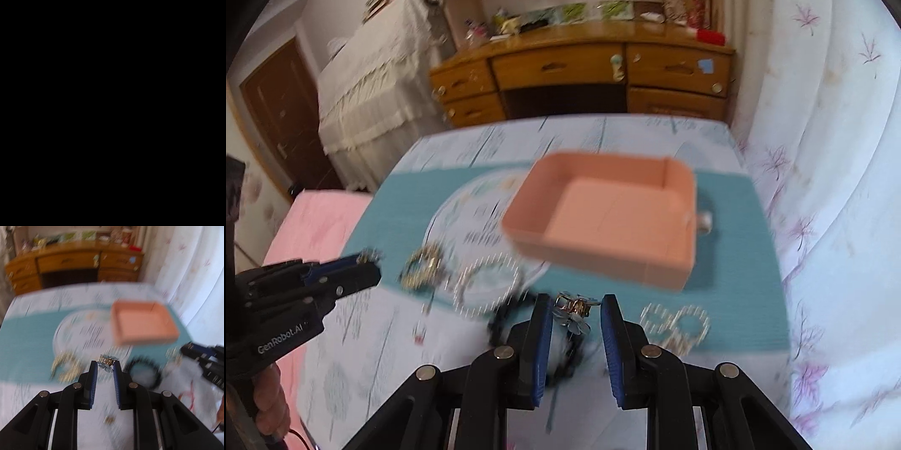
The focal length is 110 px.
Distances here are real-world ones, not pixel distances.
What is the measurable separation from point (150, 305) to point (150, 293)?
146 millimetres

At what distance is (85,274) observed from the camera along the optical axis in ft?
2.57

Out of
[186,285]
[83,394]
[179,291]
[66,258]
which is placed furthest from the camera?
[66,258]

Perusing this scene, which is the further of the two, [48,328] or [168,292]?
[168,292]

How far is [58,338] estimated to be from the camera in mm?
266

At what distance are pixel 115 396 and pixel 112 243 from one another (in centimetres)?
117.8

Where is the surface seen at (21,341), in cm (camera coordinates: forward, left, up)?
(24.1, 25.8, -1.2)

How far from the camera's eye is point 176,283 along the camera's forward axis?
0.49 m

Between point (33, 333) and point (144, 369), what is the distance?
1.030ft

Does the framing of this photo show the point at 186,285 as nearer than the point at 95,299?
No

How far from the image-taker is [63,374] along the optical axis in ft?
0.72

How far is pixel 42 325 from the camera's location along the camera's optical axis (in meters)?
0.28

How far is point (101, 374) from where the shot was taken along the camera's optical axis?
235mm

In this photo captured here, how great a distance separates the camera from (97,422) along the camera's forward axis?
6.98 inches

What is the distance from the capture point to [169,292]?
605mm

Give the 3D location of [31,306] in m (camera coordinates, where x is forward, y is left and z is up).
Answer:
(0.312, 0.285, 0.109)

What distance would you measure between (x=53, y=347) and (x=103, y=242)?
1025 mm

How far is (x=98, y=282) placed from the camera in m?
0.86

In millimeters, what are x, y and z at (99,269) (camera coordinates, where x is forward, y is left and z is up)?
(760, 95, 537)

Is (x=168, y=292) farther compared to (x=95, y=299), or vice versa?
(x=168, y=292)

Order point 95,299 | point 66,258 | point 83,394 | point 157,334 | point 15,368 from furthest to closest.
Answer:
point 66,258
point 95,299
point 157,334
point 15,368
point 83,394

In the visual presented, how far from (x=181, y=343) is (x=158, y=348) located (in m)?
0.10

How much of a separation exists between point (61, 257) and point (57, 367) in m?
0.80
